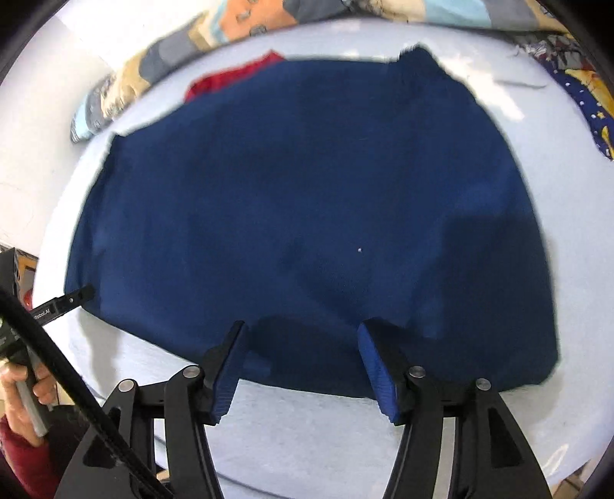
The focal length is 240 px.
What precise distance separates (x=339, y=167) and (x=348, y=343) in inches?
4.46

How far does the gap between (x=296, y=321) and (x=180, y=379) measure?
0.269 ft

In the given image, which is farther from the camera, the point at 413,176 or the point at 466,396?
the point at 413,176

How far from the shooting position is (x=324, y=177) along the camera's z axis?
0.150m

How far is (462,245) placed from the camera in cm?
12.5

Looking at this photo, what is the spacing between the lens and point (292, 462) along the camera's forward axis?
0.122 meters

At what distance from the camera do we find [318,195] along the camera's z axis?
14.9 cm

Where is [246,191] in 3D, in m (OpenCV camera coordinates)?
(-0.041, -0.051, 0.160)

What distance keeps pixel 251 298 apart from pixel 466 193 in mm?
162

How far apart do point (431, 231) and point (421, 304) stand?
4.6cm

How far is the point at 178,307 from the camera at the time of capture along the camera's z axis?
156mm

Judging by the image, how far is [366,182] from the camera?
0.144 metres

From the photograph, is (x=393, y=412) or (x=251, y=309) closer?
(x=393, y=412)

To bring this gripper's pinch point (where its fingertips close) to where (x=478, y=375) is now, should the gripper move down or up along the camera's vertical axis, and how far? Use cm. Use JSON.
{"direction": "down", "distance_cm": 3.4}

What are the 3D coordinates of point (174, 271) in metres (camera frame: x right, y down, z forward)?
(-0.098, 0.006, 0.161)

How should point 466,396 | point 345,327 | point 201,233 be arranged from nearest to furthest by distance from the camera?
point 466,396
point 345,327
point 201,233

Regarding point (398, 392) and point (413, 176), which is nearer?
point (398, 392)

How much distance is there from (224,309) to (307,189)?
9.7cm

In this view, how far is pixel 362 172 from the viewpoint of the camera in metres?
0.145

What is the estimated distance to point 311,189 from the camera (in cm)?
15.0

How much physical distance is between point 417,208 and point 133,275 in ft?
0.763

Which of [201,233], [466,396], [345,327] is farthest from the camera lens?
[201,233]

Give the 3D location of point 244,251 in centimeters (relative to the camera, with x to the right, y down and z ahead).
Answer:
(-3.9, -0.8, 15.3)

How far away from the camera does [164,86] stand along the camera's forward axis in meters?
0.418

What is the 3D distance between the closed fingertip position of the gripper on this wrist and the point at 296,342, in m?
0.016

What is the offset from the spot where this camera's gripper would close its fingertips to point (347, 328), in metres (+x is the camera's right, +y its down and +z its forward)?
(0.025, 0.002, 0.005)

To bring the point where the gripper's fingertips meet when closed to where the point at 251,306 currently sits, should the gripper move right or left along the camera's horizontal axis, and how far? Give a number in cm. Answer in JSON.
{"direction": "left", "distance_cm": 3.5}
